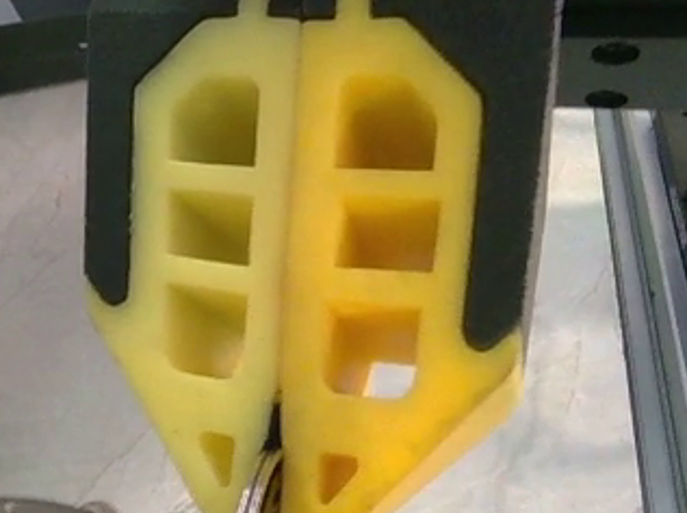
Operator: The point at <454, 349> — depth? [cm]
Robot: 9.1 cm
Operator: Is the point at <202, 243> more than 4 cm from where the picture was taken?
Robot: yes
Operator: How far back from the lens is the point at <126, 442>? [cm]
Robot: 27.9 cm
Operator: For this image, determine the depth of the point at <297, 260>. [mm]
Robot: 95 mm
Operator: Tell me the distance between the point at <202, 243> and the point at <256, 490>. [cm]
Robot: 3.0 cm
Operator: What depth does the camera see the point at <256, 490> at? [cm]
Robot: 9.3 cm
